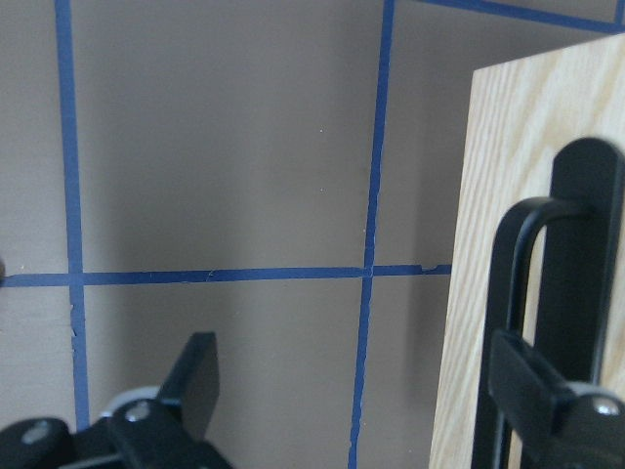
The picture puts point column 407, row 294 at a depth of 0.44 m.
The distance from point column 126, row 144 to point column 113, row 104 is 0.03 m.
Point column 113, row 104 appears at a camera distance of 0.34 m.
A straight line from point column 58, row 169 to point column 407, row 294 would be 0.31 m long.
The picture puts point column 126, row 144 at a depth of 0.35 m.
From point column 92, row 56 to point column 433, row 209 it is 0.31 m.
